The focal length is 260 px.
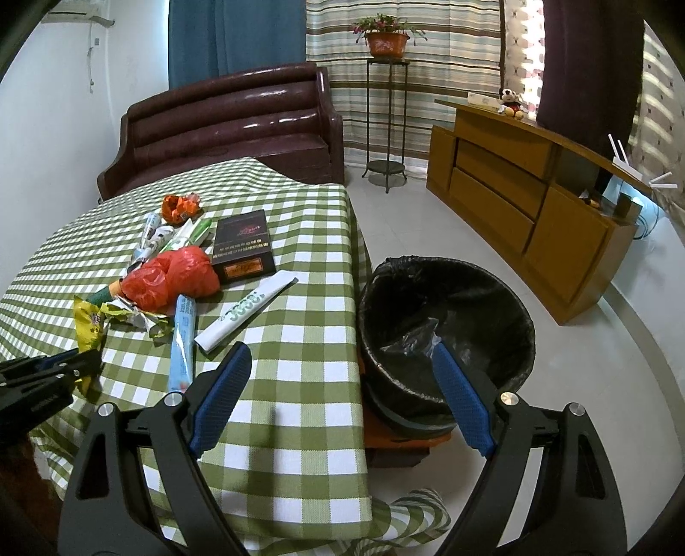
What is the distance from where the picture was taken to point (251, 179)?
0.482 metres

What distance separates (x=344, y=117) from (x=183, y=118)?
1375mm

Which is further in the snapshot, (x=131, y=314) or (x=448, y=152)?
(x=448, y=152)

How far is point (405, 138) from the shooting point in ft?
5.850

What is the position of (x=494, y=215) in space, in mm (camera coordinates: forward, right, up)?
(1149, 762, 307)

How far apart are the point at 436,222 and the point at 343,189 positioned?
121.9cm

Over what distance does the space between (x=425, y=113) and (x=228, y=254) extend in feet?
6.443

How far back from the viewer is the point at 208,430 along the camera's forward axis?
0.062 meters

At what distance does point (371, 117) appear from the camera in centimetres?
177.4

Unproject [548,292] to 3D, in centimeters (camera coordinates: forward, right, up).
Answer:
(88.0, 87.7, -7.1)

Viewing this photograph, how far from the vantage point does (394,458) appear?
0.479 meters

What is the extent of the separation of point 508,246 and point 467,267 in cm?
98.9

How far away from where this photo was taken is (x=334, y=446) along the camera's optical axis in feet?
0.387

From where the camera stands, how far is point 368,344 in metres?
0.265

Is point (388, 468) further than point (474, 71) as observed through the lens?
No

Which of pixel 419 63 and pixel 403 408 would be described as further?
pixel 419 63

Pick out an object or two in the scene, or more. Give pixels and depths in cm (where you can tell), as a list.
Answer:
- wooden cabinet [526, 205]: 91.5 cm
- black-lined trash bin [445, 324]: 38.4 cm
- plant stand [387, 124]
- dark brown sofa [223, 124]: 171.1 cm

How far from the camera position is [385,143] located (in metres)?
1.852
